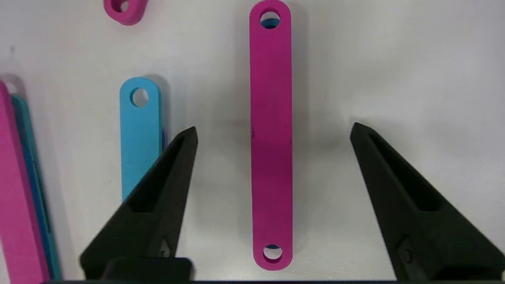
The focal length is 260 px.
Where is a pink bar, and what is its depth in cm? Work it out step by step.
Pixel: (272, 197)
Edge pixels: (250, 135), (292, 135)
Span in the image = 292 − 250 = 42 px
True span ≈ 2.0 cm
Depth = focal length × true span / span in the image = 260 × 2.0 / 42 = 12.4 cm
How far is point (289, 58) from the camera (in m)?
0.119
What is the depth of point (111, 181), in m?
0.141
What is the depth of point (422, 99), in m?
0.126
